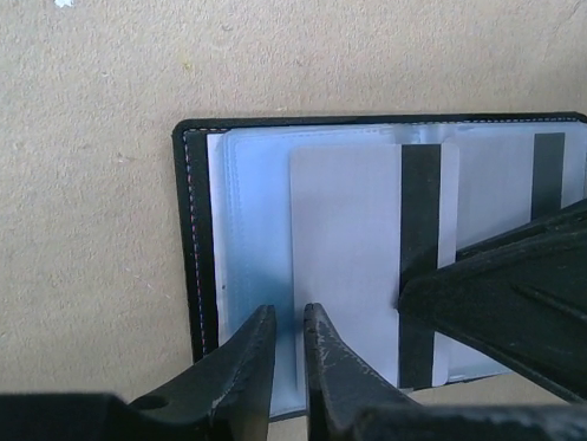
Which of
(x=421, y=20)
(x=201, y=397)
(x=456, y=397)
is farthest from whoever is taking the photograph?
(x=456, y=397)

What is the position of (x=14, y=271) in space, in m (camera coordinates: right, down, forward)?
(-0.081, 0.015, 0.135)

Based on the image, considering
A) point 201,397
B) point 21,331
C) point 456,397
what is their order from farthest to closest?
point 456,397 → point 21,331 → point 201,397

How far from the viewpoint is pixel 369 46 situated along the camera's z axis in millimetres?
156

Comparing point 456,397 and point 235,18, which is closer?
point 235,18

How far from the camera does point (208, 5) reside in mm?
141

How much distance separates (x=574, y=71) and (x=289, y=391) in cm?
16.6

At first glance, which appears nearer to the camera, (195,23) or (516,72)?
(195,23)

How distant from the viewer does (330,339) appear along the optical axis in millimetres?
107

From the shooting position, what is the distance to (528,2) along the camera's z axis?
170mm

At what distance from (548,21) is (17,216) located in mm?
196

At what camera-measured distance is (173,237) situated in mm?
146

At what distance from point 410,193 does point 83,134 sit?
0.102 metres

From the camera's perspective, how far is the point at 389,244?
152 millimetres

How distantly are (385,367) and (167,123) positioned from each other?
0.358 ft

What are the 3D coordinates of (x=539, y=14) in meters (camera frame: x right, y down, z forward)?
(0.094, -0.078, 0.172)

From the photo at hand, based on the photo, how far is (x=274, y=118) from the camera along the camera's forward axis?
0.149 meters

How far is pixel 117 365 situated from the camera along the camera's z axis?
146 millimetres

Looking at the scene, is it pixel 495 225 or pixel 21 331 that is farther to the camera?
pixel 495 225

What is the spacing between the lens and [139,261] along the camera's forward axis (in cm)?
14.4

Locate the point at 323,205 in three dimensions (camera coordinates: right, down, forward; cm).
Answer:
(0.9, -0.5, 14.6)

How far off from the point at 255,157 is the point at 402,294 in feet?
0.215

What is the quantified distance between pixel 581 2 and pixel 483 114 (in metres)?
0.062
